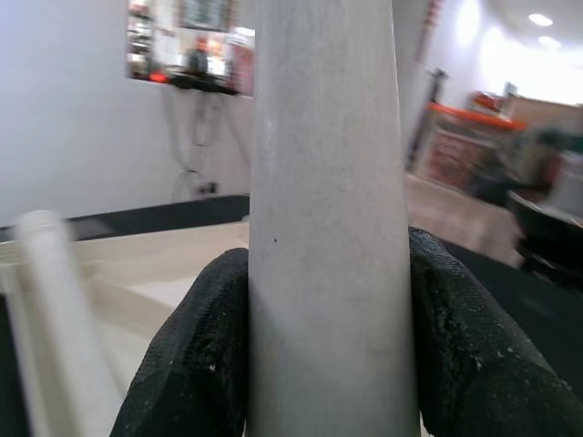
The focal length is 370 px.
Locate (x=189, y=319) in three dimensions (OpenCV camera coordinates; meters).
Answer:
(-0.018, 0.019, 0.066)

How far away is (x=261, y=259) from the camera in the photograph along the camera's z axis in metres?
0.07

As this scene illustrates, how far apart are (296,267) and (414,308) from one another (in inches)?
1.01

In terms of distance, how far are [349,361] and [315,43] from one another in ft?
0.20

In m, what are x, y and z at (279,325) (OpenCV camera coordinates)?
(-0.002, 0.021, 0.070)

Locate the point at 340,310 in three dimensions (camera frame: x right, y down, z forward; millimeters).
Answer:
(9, 17, 67)

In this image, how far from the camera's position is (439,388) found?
0.210 ft

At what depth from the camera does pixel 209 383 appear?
5.9cm

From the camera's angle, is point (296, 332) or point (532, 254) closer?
point (296, 332)

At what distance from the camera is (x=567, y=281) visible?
35.16 inches

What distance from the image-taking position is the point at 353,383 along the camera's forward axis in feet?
0.22

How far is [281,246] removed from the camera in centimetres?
7.2

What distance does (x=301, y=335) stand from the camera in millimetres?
68

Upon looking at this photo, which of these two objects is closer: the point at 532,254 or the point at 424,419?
the point at 424,419

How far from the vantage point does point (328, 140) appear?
0.230 ft

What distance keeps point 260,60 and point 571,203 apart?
1.03 metres

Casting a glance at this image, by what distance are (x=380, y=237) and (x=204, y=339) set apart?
37 mm

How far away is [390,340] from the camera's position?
0.226 ft
